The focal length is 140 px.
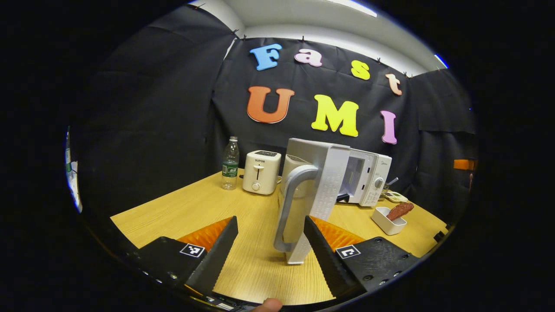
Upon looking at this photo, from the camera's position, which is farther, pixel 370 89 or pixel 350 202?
pixel 370 89

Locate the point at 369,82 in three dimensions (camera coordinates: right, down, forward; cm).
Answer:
(75.8, -68.1, 76.7)

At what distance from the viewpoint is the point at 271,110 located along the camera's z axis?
2.750 ft

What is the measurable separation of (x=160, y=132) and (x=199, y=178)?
0.45 m

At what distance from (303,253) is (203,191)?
1.271 ft

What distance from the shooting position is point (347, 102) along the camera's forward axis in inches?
31.58

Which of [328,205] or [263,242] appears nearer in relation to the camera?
[328,205]

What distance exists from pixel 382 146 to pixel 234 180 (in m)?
0.97

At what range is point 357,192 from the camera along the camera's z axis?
44.5 centimetres

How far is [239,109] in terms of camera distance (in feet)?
2.72

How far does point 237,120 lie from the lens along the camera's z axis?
0.83 meters

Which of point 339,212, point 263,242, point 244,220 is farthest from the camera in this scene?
point 339,212

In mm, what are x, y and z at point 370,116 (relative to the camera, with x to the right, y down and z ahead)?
(687, -331, 781)

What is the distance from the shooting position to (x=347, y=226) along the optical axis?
31.8 centimetres

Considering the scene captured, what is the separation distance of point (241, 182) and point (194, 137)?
48.2cm

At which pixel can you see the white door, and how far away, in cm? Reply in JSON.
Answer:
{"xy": [318, 195], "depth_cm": 14.6}

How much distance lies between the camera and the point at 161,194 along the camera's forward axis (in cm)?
59.0

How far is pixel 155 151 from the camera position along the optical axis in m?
0.54
